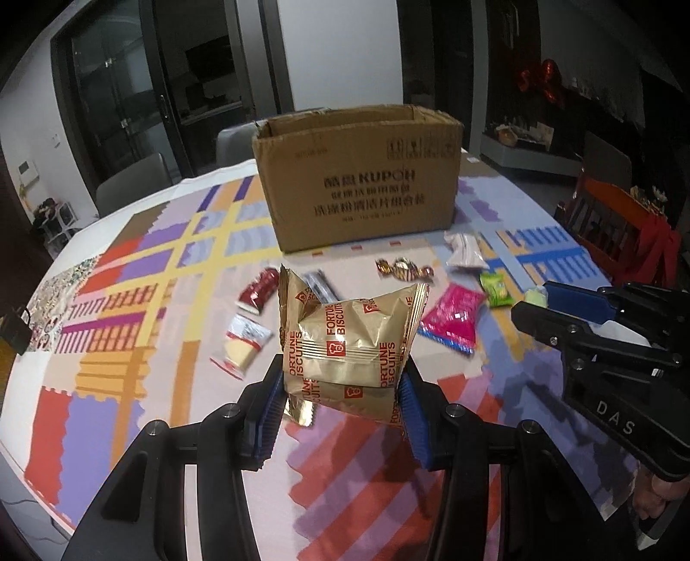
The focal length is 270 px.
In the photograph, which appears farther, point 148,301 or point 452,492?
point 148,301

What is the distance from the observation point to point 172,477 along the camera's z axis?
0.050 meters

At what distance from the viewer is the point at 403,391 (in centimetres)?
9.6

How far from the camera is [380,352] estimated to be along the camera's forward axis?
9.6cm

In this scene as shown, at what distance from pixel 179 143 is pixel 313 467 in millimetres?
1765

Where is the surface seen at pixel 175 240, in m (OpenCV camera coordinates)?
(-0.302, -0.097, 0.408)

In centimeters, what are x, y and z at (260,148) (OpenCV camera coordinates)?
(-8.1, -14.5, 22.9)

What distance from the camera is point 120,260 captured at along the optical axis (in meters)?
0.404

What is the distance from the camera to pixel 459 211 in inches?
14.71

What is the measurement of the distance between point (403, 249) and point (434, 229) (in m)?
0.059

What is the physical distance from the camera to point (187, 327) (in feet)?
0.889

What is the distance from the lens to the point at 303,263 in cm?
32.2

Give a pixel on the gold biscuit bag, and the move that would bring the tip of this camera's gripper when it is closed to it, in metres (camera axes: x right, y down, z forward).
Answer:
(352, 340), offset (0.004, -0.017, -0.034)

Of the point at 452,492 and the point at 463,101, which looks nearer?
the point at 452,492

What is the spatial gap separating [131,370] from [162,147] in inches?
128.99

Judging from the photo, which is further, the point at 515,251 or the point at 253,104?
the point at 253,104

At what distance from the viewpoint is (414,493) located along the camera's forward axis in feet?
0.483

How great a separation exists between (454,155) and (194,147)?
11.998 feet
